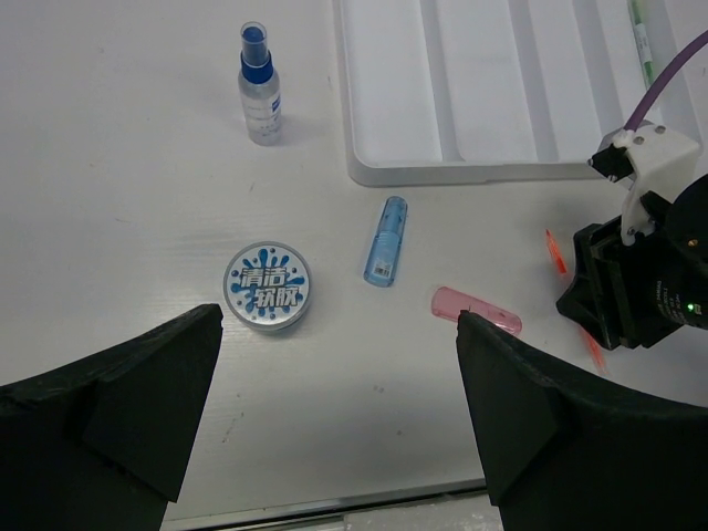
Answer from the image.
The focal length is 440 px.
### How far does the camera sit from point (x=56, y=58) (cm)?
39.3 cm

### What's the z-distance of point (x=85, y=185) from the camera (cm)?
37.4 cm

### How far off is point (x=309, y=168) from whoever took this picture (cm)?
40.6 cm

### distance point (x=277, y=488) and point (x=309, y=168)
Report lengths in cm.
27.8 cm

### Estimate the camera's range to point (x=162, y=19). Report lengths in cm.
41.6 cm

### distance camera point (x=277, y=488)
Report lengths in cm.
34.8 cm

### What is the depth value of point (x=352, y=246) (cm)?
39.7 cm

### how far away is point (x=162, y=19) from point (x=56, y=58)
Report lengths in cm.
10.1 cm

